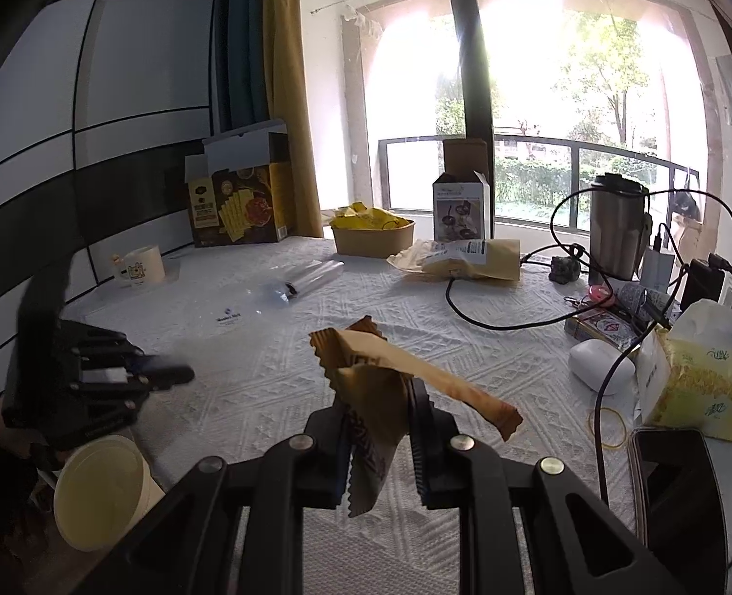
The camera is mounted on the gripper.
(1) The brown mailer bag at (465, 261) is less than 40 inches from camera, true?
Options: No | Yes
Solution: Yes
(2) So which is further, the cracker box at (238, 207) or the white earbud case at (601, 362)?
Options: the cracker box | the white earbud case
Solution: the cracker box
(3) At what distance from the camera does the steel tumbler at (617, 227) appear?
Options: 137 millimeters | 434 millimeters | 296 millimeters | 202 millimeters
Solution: 296 millimeters
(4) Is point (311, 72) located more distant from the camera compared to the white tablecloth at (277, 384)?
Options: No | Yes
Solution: Yes
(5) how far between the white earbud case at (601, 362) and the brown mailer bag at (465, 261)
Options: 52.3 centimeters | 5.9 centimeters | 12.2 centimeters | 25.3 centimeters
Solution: 25.3 centimeters
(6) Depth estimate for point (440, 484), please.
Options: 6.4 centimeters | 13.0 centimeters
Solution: 6.4 centimeters
